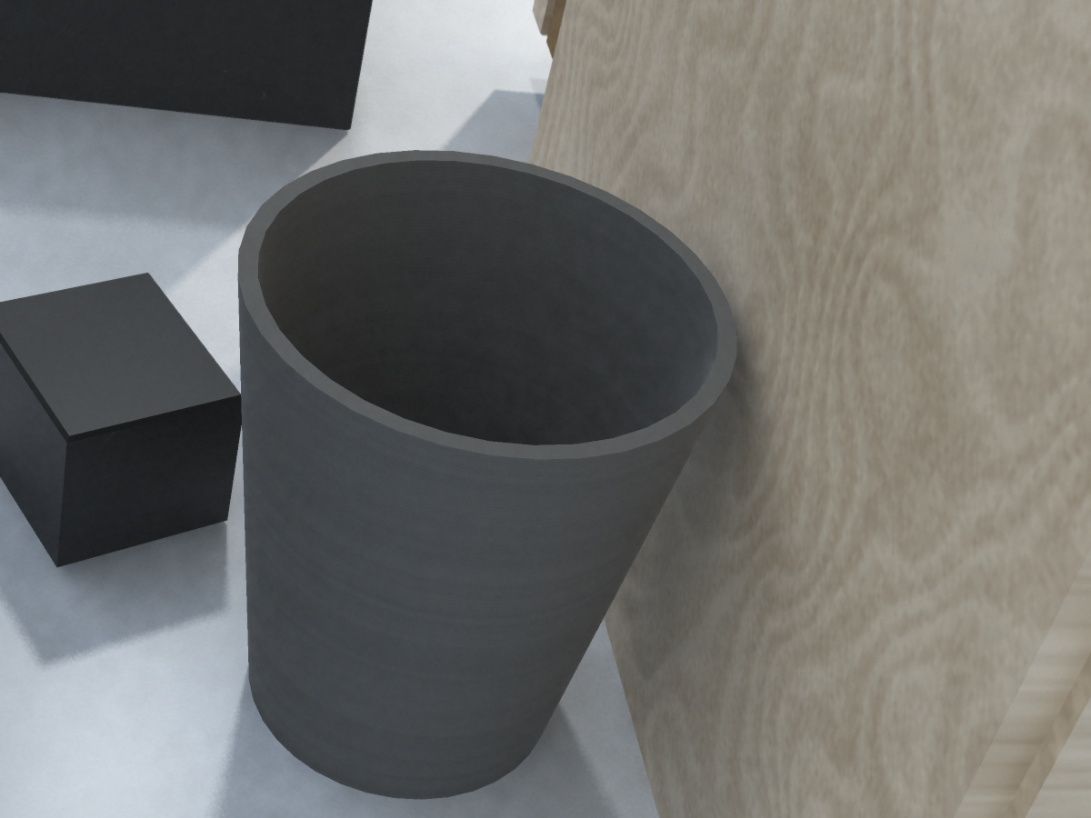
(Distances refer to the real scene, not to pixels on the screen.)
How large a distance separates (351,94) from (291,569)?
0.206 meters

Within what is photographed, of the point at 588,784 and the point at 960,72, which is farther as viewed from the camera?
the point at 588,784

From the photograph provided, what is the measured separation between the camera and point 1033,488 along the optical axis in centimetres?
23.4

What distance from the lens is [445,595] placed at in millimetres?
306

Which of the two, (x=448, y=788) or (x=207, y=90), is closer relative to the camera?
(x=448, y=788)

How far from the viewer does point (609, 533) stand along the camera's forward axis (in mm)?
306

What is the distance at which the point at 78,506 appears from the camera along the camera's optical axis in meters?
0.363

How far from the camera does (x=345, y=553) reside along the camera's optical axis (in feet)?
1.001

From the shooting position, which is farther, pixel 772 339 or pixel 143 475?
pixel 143 475

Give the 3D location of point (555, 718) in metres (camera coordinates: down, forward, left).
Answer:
(0.055, 0.367, -0.002)

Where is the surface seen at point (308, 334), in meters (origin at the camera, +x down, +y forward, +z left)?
(-0.012, 0.340, 0.039)

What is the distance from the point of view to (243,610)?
37.2 centimetres

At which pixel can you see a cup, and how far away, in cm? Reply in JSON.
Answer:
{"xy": [428, 533], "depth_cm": 29.6}

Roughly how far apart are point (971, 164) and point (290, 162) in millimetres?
263

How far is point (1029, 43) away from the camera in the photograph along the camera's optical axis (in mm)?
239

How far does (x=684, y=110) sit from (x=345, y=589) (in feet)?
0.349

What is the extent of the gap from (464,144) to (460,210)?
169 mm

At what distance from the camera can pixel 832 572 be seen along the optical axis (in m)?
0.287
